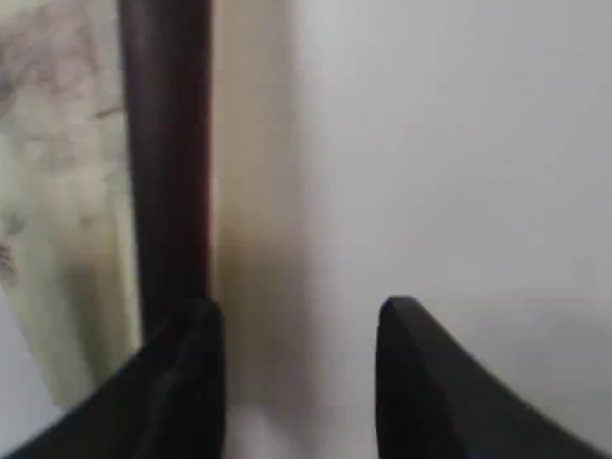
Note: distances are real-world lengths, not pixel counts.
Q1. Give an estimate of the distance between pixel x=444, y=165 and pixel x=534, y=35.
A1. approx. 0.024 metres

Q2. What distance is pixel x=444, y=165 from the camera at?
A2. approx. 0.122 metres

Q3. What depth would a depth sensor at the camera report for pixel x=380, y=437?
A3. approx. 0.116 metres

